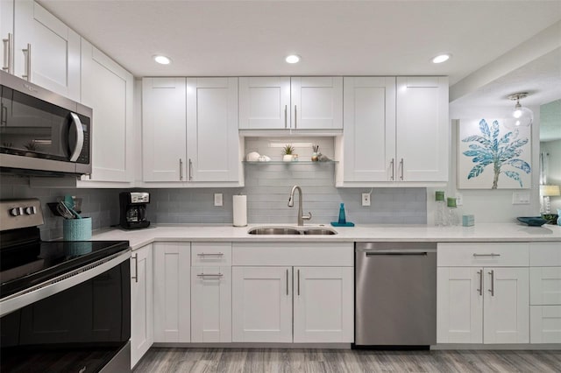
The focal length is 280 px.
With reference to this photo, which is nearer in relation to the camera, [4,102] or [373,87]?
[4,102]

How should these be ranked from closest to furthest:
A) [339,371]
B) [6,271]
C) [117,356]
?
[6,271]
[117,356]
[339,371]

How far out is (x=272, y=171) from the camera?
279cm

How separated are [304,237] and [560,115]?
4400 mm

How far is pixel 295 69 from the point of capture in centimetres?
230

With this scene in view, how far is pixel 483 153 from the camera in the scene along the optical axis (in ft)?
9.28

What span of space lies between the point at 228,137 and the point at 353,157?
3.72 feet

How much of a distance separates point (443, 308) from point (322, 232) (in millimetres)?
1106

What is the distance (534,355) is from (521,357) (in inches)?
4.5

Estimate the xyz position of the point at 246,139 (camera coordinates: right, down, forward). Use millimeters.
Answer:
(-341, -474, 2787)

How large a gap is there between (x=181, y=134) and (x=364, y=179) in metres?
1.68

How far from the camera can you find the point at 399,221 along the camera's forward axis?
9.09 ft

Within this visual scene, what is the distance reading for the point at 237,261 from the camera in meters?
2.14

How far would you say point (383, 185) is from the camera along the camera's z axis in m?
2.48

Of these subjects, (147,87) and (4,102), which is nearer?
(4,102)

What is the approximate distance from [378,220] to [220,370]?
6.22 feet

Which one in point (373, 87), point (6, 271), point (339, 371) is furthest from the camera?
point (373, 87)

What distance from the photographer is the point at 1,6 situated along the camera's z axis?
128 cm

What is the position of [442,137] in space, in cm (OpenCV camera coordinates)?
(143, -44, 243)

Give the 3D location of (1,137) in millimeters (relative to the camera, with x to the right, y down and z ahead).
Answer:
(-1144, -203, 1129)

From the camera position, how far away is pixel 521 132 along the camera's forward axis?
2.82 m

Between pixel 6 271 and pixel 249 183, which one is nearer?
pixel 6 271

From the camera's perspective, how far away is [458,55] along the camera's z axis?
2.06m
